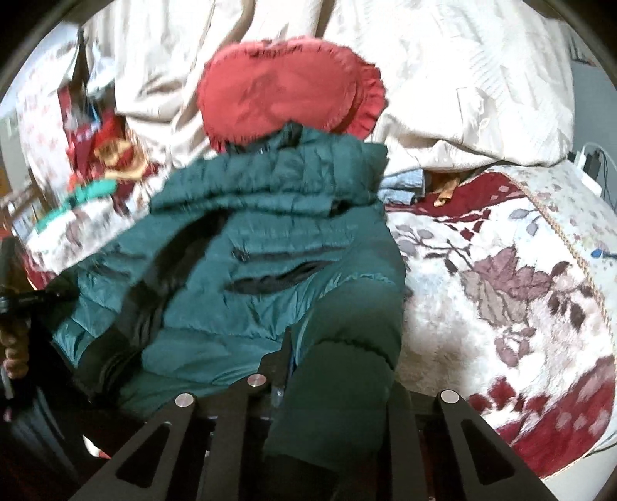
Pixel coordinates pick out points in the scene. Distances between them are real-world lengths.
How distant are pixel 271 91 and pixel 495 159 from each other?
498mm

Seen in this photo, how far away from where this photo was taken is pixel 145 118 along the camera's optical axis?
1.824 feet

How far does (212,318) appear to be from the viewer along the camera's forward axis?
0.186 metres

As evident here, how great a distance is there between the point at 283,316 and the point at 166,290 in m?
0.138

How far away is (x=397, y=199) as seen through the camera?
1.278 feet

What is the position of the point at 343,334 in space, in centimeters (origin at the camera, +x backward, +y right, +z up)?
(-9.2, 1.3, -2.4)

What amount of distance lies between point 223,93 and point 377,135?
36.0 cm

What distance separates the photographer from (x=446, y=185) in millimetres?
404

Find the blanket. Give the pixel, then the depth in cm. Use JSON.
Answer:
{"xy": [513, 293], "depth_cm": 20.4}

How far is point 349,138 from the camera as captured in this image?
41.5 centimetres

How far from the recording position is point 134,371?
0.520 feet

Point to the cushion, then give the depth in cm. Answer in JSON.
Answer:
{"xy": [282, 89], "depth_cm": 37.8}

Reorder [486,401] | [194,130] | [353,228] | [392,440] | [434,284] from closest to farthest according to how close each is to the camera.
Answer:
1. [392,440]
2. [486,401]
3. [434,284]
4. [353,228]
5. [194,130]

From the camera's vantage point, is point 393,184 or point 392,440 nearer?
point 392,440

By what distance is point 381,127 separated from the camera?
413 mm

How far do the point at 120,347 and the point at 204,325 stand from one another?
98mm

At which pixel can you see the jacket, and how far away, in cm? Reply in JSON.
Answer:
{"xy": [270, 239], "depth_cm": 26.3}

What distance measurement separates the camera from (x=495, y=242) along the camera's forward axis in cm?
27.0

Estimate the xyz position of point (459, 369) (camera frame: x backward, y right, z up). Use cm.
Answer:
(-16.1, 12.5, -8.1)

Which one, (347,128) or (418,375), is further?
(347,128)
